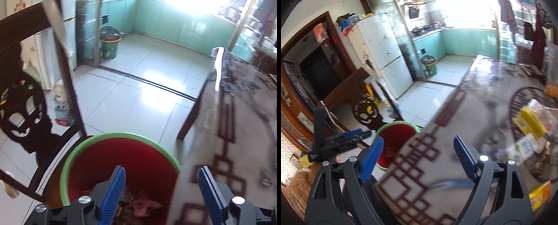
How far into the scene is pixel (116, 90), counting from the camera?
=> 1499 millimeters
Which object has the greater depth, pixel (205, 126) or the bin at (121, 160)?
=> the bin at (121, 160)
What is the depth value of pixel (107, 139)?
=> 343 millimeters
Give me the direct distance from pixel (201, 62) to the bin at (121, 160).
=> 2270 millimeters
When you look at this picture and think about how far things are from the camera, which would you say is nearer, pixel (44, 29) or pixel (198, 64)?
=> pixel (44, 29)
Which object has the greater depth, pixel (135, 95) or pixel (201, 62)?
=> pixel (201, 62)
